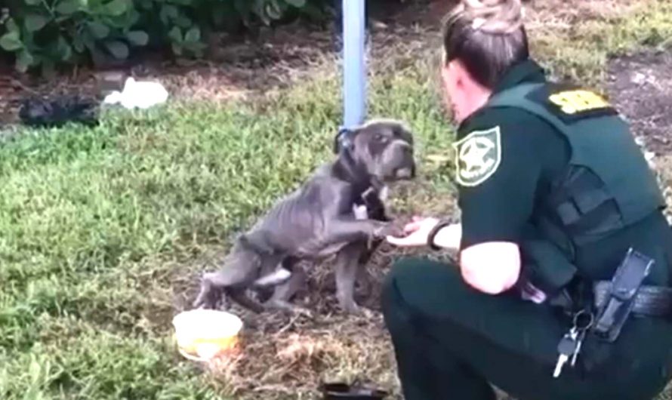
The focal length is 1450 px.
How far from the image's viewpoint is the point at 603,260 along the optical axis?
343 cm

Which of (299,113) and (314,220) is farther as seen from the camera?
(299,113)

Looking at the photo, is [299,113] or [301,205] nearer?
[301,205]

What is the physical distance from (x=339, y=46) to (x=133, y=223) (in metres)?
3.41

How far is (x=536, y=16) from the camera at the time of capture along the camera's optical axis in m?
9.83

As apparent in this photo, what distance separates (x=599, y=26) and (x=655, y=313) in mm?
6125

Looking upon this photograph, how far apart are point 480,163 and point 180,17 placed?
17.9 ft

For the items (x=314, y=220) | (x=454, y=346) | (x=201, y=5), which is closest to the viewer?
(x=454, y=346)

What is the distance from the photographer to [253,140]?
6910 mm

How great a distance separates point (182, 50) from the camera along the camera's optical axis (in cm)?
857

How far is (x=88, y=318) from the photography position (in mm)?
5051

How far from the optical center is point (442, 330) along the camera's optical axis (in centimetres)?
369

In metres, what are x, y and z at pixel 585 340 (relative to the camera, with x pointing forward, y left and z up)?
(3.46, -0.60, -0.33)

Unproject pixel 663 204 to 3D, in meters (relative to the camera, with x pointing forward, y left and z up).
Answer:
(3.61, -0.82, -0.01)

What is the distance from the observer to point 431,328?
3.72 m

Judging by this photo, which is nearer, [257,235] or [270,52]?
[257,235]

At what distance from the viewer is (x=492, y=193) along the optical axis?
3.35 m

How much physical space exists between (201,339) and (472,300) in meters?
1.36

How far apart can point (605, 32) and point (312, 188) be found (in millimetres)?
4635

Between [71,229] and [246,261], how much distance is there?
1.00 metres

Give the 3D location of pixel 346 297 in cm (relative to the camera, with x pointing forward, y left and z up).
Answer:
(512, -4, -35)

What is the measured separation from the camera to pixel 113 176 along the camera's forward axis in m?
6.45

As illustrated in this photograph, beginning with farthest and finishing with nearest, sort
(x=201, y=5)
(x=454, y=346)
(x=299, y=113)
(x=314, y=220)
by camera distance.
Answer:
1. (x=201, y=5)
2. (x=299, y=113)
3. (x=314, y=220)
4. (x=454, y=346)
